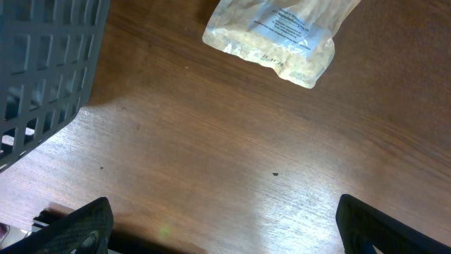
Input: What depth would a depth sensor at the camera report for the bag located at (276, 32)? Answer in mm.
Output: Close to 237 mm.
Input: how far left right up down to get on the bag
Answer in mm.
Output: Needs 52 mm right and 56 mm up to point at the bag.
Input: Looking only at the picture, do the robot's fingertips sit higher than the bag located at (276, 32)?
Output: No.
